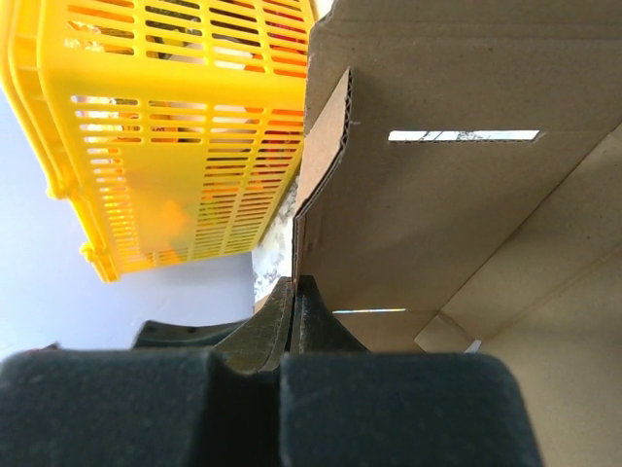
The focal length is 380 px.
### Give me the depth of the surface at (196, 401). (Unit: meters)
Roughly 0.036 meters.

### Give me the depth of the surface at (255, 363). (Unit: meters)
Roughly 0.071 meters.

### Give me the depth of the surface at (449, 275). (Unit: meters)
Roughly 0.179 meters.

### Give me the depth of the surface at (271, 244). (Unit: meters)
Roughly 0.579 meters.

